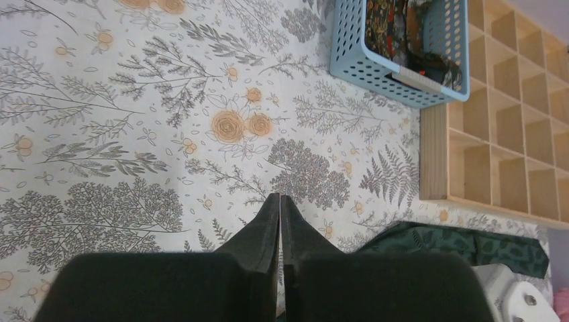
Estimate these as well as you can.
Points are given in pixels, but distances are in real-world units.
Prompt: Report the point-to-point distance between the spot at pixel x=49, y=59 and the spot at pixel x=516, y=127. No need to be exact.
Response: Around 735 millimetres.

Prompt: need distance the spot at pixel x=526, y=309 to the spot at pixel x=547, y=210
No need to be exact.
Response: They're about 561 millimetres apart.

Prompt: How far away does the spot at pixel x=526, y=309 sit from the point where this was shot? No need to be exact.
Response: 159 millimetres or so.

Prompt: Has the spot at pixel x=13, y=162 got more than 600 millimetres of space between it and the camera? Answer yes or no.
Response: No

